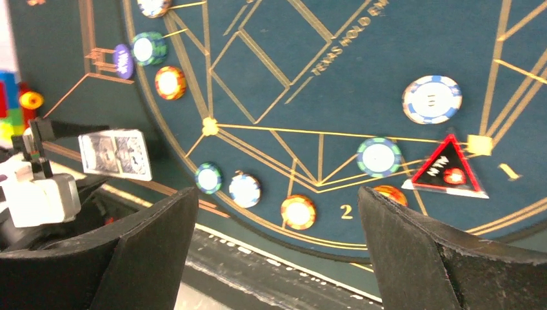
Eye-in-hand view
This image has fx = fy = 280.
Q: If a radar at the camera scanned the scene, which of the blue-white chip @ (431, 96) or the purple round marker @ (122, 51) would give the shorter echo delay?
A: The blue-white chip.
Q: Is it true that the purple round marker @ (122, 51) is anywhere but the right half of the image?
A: Yes.
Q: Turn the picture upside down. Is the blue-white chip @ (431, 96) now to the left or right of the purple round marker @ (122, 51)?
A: Left.
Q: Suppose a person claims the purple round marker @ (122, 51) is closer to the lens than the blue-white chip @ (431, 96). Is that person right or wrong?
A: Wrong.
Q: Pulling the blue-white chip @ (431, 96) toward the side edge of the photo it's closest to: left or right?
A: Right.
